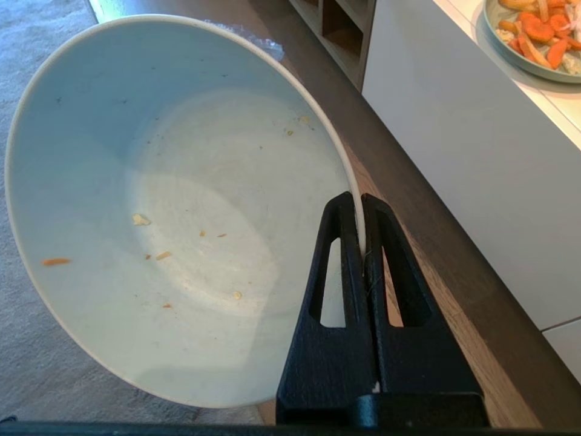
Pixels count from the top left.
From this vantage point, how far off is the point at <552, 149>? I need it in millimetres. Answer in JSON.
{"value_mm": 442}
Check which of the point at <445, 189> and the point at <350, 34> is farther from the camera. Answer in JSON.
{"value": "point at <350, 34>"}
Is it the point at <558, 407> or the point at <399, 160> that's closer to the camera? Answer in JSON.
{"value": "point at <558, 407>"}
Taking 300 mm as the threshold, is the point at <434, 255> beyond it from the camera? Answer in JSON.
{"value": true}
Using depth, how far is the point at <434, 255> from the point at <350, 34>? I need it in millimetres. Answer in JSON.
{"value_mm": 536}
